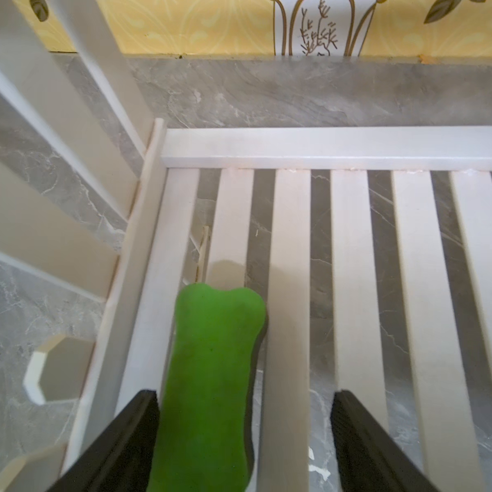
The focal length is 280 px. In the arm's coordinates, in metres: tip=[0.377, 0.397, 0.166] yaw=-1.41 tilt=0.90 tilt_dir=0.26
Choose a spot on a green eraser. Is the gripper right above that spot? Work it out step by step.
Green eraser: at (202, 458)
Going straight down, the gripper lands at: (247, 401)
Error right in the image ~ -0.010 m
Error up in the image ~ -0.013 m
Image right, in the arm's axes = (cos(yaw), sin(yaw)) = (cos(-1.41), sin(-1.41)) = (0.160, -0.987)
Image up, in the arm's axes = (-sin(yaw), cos(yaw)) = (0.987, 0.160)
Move = error right * image right + error up * image up = -0.010 * (0.160, -0.987) + (-0.013) * (0.987, 0.160) = (-0.014, 0.008) m
Target = tip + move = (0.377, 0.397) + (-0.014, 0.008) = (0.363, 0.405) m
Length of the move = sqrt((-0.014)**2 + 0.008**2) = 0.016 m
Lined up (within 0.02 m)? 0.016 < 0.02, so yes
